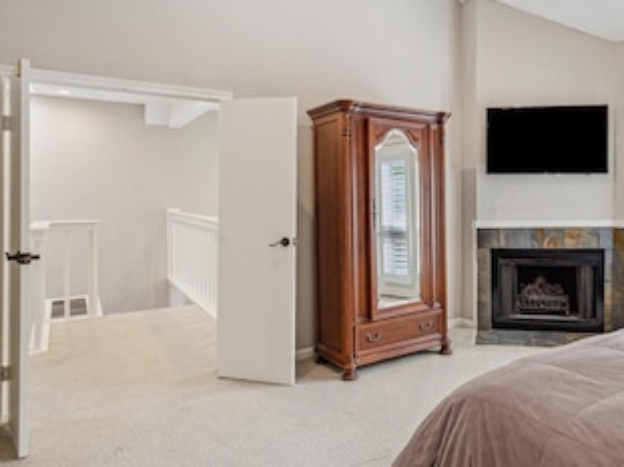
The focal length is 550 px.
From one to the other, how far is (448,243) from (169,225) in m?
4.05

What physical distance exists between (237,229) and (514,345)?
94.1 inches

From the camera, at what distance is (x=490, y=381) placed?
145 cm

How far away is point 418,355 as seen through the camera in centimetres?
429

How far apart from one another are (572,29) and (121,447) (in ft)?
14.6

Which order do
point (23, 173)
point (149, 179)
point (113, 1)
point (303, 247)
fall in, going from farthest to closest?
point (149, 179), point (303, 247), point (113, 1), point (23, 173)

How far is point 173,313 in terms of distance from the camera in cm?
593

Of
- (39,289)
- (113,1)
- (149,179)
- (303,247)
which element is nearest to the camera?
(113,1)

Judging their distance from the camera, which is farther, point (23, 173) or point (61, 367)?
point (61, 367)

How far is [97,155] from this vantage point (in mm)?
7437

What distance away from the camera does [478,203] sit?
463 cm

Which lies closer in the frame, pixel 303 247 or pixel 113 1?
pixel 113 1

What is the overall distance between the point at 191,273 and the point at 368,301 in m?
3.05

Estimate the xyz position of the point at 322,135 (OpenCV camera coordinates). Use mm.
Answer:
(98, -730, 4100)

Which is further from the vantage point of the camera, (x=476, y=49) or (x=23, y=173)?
(x=476, y=49)

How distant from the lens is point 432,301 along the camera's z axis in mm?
4238

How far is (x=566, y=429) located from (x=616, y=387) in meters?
0.26

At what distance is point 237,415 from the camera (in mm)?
3396

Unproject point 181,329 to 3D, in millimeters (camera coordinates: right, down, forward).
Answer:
(-1089, 832, 5311)

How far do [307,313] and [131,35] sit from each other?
88.4 inches

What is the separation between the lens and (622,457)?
1018mm

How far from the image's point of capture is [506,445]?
1.25 metres

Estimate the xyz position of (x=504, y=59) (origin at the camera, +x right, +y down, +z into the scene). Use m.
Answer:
(1.68, -1.53, 4.52)
